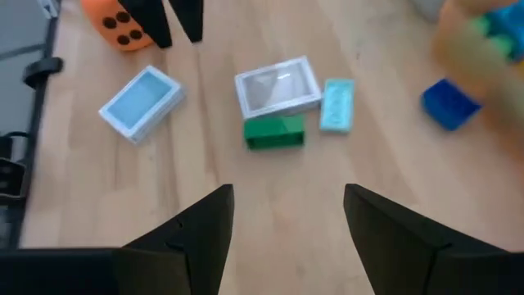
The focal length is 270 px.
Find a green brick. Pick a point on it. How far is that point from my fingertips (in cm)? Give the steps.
Where the fingertips would meet: at (288, 193), depth ≈ 10.9 cm
Green brick: at (272, 132), depth ≈ 27.2 cm
Forward = object depth - fingertip depth = 27.2 - 10.9 = 16.3 cm
Right of the fingertips ≈ -0.1 cm
Down from the fingertips ≈ -3.5 cm
Total distance = √(forward² + right² + down²) = √(16.3² + (-0.1)² + (-3.5)²) = 16.7 cm
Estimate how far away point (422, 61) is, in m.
0.322
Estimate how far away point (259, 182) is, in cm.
28.4
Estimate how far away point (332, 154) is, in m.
0.286
